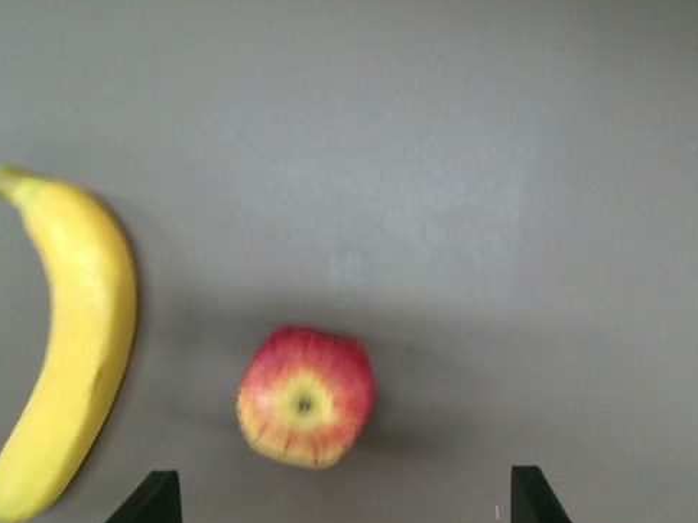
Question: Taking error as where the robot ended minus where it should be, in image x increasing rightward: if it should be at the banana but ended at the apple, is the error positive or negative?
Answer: Positive.

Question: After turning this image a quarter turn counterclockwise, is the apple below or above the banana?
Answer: Above.

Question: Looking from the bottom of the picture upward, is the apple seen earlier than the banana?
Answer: Yes.

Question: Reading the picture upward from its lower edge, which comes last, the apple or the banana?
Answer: The banana.

